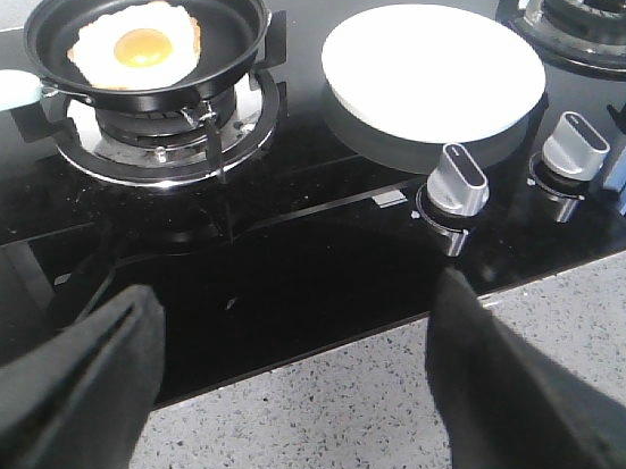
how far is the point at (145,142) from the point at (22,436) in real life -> approximately 0.36m
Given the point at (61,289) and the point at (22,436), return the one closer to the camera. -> the point at (22,436)
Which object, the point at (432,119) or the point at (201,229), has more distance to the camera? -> the point at (432,119)
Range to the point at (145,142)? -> approximately 0.40m
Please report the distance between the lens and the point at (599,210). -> approximately 0.39m
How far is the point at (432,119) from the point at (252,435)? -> approximately 0.27m
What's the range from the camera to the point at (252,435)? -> approximately 0.29m
